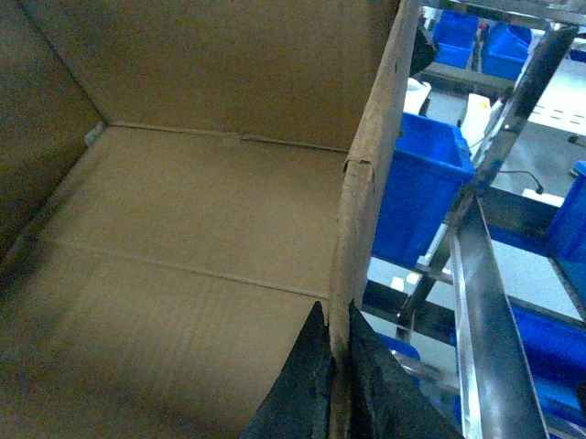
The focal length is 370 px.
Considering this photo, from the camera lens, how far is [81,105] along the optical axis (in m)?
0.35

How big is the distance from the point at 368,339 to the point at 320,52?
0.23 m

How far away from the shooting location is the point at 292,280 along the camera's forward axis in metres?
0.28

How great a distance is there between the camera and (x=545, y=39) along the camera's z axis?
585 mm

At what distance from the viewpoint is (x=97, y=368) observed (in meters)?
0.25

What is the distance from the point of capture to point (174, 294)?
0.27 meters

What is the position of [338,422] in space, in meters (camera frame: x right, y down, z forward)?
(0.009, 0.045, 0.083)

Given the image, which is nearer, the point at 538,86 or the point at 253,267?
the point at 253,267

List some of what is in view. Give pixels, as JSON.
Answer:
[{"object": "steel post", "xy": [480, 302]}]

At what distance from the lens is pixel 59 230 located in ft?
1.03

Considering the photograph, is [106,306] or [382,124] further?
[106,306]

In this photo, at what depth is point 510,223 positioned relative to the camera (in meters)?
0.84

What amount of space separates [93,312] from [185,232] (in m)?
0.09

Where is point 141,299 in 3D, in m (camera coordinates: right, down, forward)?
(-0.118, 0.055, 0.274)

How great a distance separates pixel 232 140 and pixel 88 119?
5.74 inches

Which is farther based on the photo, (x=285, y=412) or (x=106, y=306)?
(x=106, y=306)

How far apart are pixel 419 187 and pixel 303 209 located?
11.71 inches

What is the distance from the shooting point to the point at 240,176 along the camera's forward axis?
0.33m
